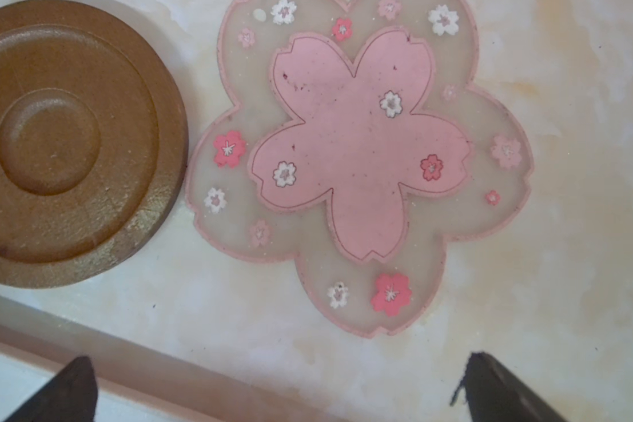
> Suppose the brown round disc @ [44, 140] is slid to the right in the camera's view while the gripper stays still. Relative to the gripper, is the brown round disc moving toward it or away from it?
toward it
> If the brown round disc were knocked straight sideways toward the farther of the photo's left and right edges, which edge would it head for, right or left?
right
